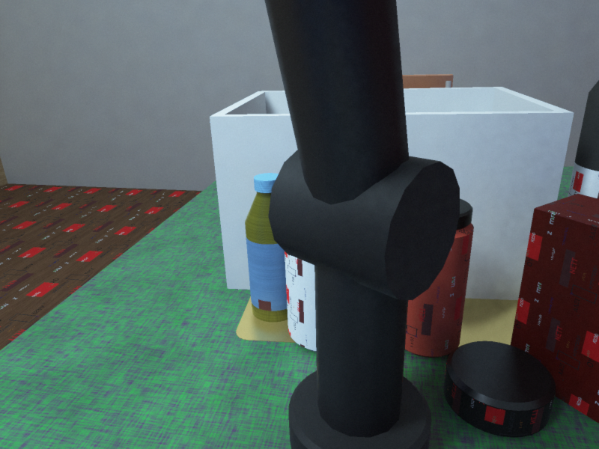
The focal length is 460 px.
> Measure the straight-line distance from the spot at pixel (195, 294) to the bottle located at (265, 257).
145 millimetres
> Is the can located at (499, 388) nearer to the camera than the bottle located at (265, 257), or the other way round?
The can
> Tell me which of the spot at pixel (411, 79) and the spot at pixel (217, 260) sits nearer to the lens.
The spot at pixel (217, 260)
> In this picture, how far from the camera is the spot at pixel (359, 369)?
301 millimetres
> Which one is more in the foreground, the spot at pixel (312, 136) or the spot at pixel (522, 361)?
The spot at pixel (312, 136)
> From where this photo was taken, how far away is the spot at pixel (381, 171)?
244 millimetres
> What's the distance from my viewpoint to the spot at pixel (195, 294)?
581 millimetres
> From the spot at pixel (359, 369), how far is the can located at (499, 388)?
139 millimetres
